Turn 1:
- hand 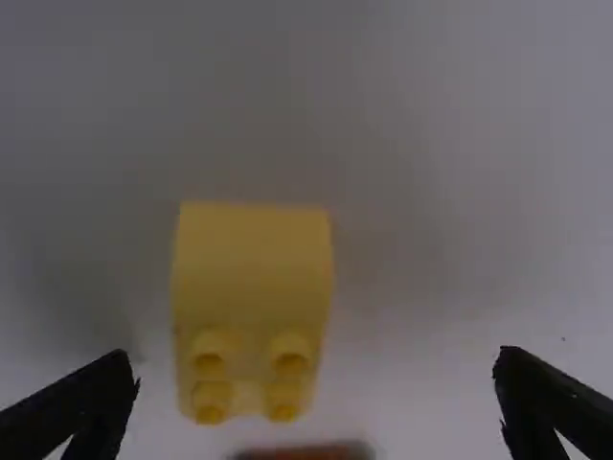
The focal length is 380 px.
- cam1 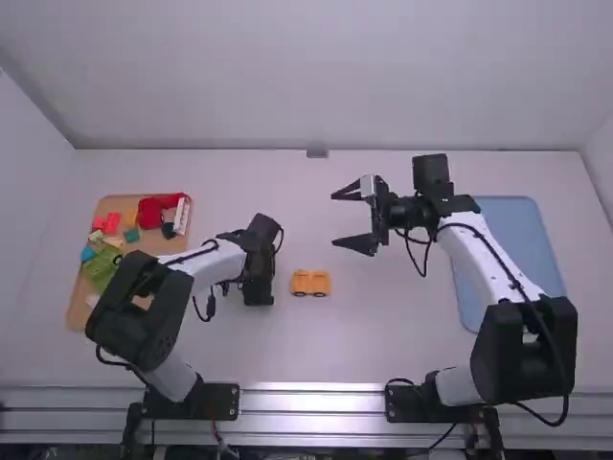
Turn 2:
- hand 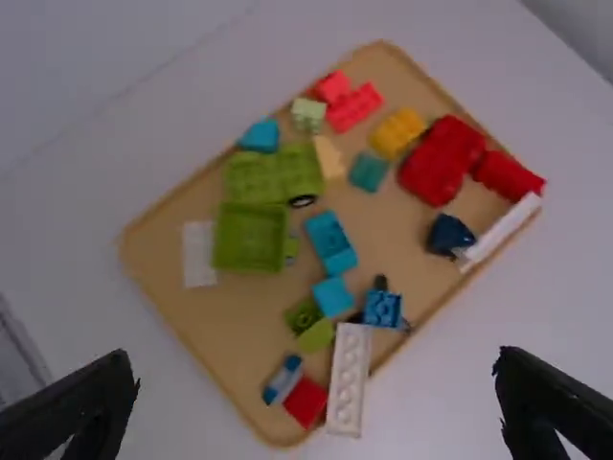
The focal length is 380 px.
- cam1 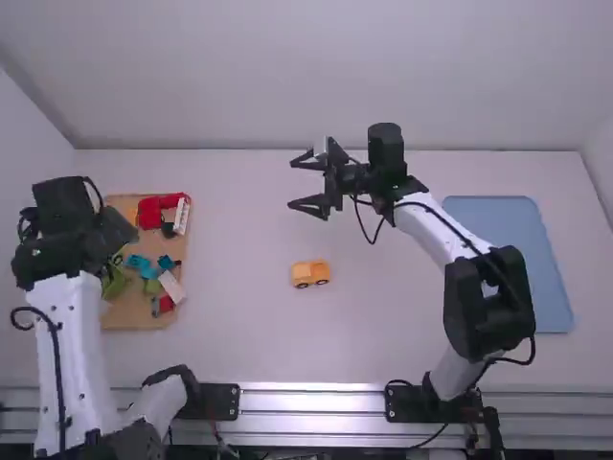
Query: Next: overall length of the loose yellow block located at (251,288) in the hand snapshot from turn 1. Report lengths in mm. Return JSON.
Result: {"answer_mm": 50}
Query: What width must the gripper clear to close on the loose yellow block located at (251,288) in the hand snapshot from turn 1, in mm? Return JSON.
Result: {"answer_mm": 30}
